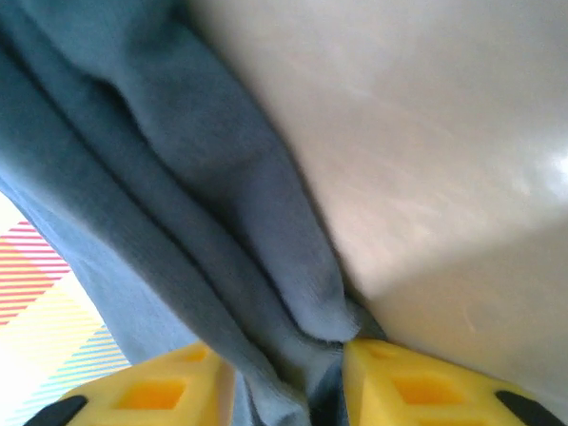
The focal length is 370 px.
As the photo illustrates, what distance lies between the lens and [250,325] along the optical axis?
0.085 m

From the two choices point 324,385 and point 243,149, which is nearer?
point 243,149

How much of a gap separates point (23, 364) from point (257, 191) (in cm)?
54.2

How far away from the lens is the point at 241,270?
0.083 m

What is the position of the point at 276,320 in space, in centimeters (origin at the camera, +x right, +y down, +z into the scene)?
(-0.2, 2.5, 8.5)

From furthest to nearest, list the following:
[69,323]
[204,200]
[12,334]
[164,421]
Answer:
[69,323]
[12,334]
[204,200]
[164,421]

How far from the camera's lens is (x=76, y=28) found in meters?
0.063

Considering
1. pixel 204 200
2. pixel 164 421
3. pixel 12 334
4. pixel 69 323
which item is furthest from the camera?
pixel 69 323

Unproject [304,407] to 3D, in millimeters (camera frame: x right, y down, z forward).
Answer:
(5, 46, 87)

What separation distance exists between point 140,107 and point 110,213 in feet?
0.077

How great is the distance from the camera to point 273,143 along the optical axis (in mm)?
65

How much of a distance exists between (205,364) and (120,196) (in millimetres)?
39

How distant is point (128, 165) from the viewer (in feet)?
0.251

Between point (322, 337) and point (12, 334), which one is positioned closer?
point (322, 337)

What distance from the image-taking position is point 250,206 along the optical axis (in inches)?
3.02

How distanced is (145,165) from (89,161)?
0.038ft

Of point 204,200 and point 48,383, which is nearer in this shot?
point 204,200

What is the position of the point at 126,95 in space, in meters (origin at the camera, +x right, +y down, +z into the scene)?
(-0.029, -0.021, 0.067)

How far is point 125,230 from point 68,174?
1.6 cm

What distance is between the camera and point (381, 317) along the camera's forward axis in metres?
0.085

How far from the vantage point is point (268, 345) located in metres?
0.086

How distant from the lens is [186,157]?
71 millimetres

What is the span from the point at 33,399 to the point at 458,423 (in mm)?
578
